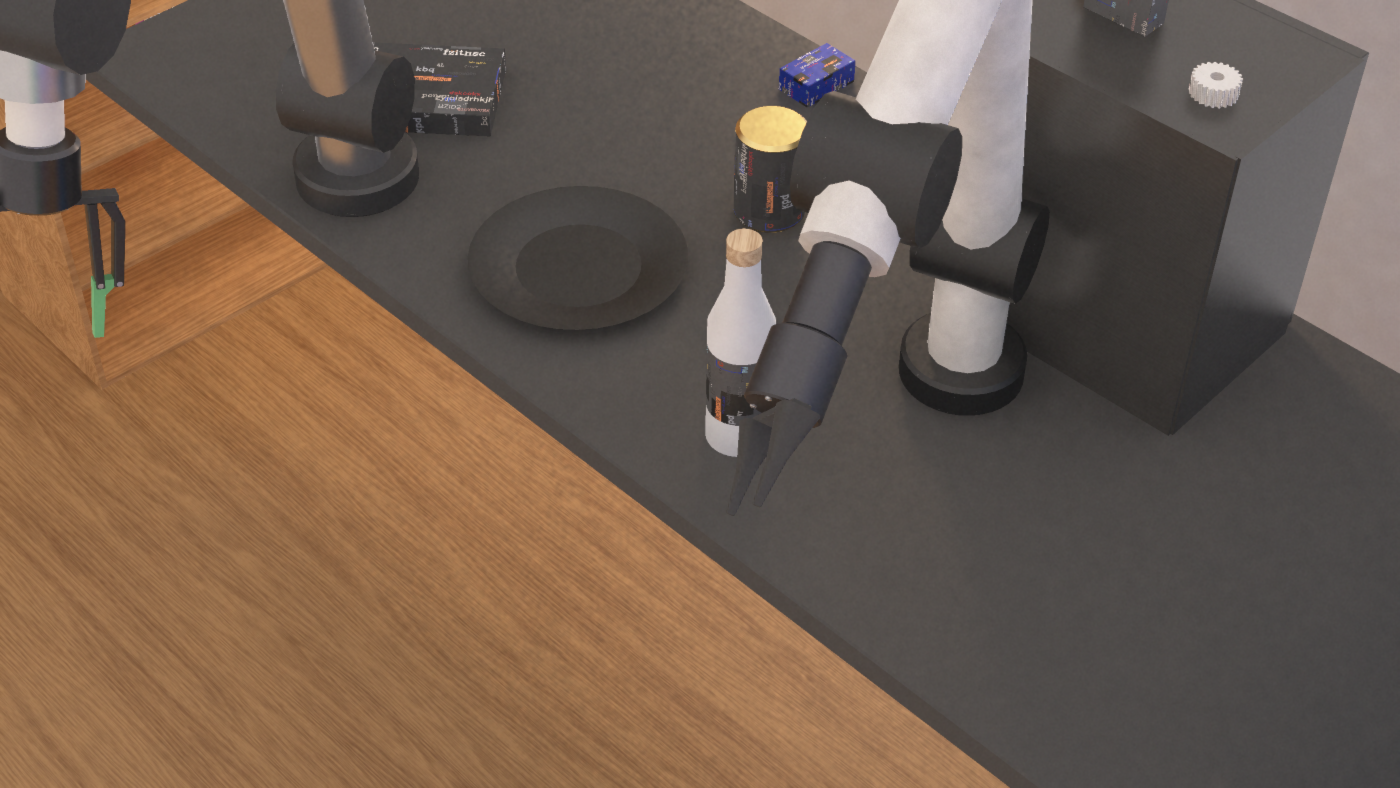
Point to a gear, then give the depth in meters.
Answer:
[1215,84], 1.678 meters

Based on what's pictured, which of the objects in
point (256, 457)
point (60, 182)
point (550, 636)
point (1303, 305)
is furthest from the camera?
point (256, 457)

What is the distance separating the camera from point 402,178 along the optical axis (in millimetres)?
2065

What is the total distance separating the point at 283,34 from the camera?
2.299m

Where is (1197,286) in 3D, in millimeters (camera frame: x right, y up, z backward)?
(427, 92, -1735)

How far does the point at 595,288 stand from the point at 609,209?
0.114m

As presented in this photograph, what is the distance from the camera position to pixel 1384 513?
5.876 feet

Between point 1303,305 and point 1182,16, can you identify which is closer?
point 1182,16

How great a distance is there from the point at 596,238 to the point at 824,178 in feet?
2.084

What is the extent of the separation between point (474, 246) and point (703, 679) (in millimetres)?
817

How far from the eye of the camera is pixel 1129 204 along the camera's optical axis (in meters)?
1.742

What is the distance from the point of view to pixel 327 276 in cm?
315.8

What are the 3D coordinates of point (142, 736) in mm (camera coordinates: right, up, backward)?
(-698, -429, -2533)

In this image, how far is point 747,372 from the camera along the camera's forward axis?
175.9 centimetres

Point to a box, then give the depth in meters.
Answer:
(816, 74), 2.203 meters

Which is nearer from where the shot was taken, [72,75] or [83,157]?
[72,75]

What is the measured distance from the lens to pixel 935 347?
6.121ft

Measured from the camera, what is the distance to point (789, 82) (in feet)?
7.254

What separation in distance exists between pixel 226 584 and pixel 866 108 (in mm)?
1544
